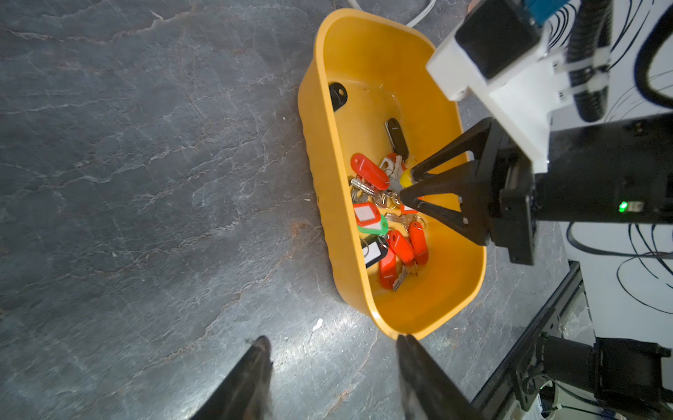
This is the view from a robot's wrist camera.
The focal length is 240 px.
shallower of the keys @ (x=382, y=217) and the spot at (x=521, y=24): The spot at (x=521, y=24)
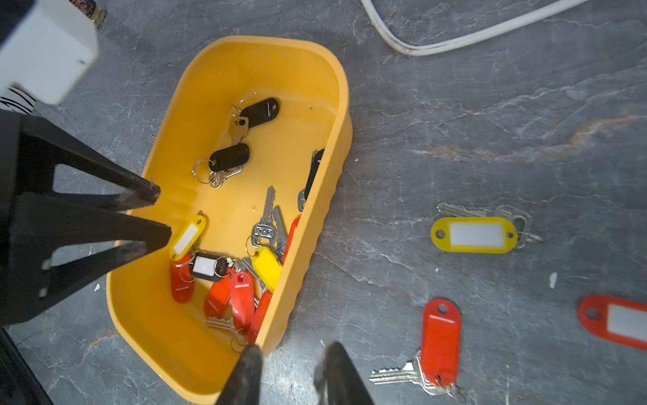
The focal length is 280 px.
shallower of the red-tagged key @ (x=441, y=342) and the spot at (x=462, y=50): The red-tagged key @ (x=441, y=342)
